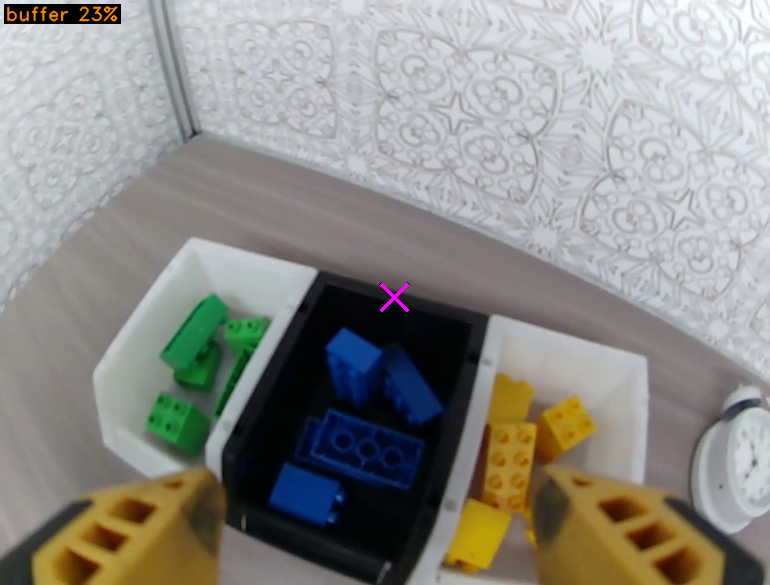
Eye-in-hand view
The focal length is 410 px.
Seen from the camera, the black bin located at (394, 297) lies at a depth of 10.4 inches.
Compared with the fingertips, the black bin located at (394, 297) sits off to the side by 0.2 inches to the right.
